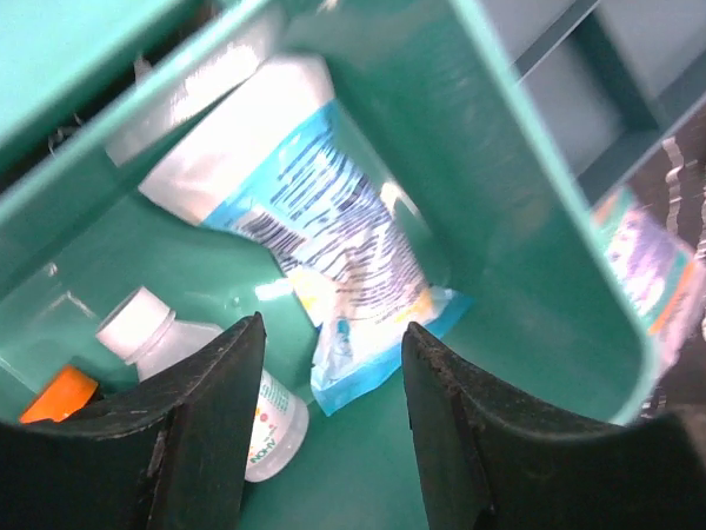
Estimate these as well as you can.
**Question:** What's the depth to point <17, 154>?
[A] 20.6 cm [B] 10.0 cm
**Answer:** [B] 10.0 cm

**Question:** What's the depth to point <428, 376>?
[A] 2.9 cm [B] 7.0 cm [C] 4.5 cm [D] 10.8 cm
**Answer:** [D] 10.8 cm

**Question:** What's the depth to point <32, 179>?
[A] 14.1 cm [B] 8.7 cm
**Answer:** [B] 8.7 cm

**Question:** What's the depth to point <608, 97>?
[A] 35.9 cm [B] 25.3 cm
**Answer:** [B] 25.3 cm

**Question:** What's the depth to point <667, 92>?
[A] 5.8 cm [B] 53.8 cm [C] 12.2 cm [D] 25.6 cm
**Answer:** [D] 25.6 cm

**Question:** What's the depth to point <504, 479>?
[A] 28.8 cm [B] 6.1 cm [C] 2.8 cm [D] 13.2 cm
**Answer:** [B] 6.1 cm

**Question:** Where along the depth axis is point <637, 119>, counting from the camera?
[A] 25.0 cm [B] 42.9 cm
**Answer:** [A] 25.0 cm

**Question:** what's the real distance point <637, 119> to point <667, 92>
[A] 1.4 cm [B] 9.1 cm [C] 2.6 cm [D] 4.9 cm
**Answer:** [C] 2.6 cm

